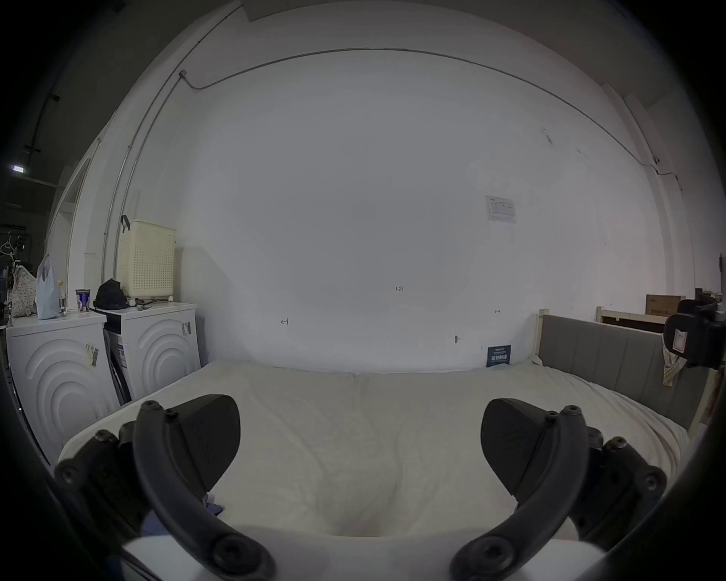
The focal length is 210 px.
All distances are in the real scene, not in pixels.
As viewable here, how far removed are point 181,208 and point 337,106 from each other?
1.40 metres

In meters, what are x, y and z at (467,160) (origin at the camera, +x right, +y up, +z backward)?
(0.670, 0.843, -1.114)

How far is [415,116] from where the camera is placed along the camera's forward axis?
3.652 ft

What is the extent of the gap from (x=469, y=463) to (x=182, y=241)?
1.99 m

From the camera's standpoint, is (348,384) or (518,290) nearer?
(348,384)

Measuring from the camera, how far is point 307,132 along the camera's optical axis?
114.3 cm

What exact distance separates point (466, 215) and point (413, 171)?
0.41 meters

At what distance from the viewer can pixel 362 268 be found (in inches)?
45.33

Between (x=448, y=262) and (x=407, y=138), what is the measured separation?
830mm

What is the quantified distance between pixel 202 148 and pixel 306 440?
209.7cm

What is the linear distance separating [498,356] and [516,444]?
1.37m

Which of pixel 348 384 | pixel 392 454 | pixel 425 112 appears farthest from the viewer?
pixel 425 112

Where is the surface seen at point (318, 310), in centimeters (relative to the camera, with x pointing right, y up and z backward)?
(-24.5, -10.2, -116.2)

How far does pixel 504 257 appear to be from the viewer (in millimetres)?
1121

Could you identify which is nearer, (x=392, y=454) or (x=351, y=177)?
(x=392, y=454)

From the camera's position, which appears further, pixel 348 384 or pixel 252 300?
pixel 252 300

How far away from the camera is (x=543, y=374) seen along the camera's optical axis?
827mm

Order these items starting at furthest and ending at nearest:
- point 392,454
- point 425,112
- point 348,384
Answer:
point 425,112 → point 348,384 → point 392,454

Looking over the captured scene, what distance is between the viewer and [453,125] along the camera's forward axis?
1106 mm

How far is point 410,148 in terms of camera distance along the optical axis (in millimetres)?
1125

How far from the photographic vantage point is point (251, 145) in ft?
3.80

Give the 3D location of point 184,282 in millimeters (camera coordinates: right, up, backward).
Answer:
(-1288, 64, -1204)

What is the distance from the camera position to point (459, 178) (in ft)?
3.68
